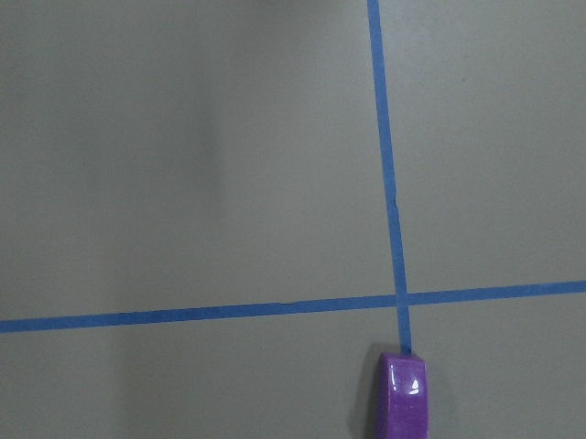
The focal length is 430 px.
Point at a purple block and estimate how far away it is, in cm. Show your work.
Position in the image: (401, 411)
Endpoints: (378, 396), (427, 396)
Apparent size = 427 - 378 = 49 px
Real size: about 3.7 cm
Depth = focal length * real size / apparent size = 430 * 3.7 / 49 = 32.5 cm
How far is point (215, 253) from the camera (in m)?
0.358
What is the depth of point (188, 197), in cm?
36.0
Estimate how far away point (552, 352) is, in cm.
36.2
